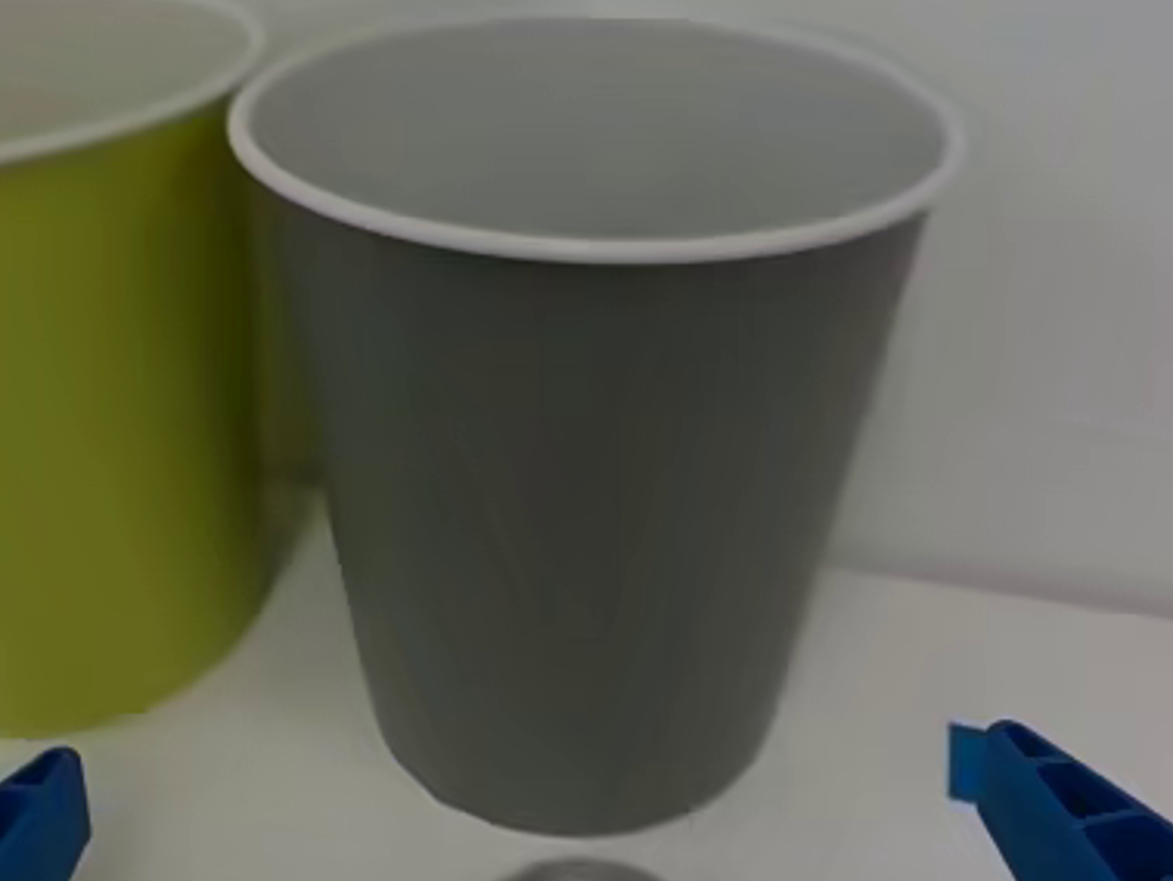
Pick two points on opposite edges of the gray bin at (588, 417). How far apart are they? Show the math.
Physical size ≈ 28.4 cm
Opposite edges: (594, 20), (594, 836)
Size in the image = 836 − 20 = 816 px
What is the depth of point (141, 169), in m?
0.34
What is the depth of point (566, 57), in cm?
43.8
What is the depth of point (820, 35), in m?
0.42
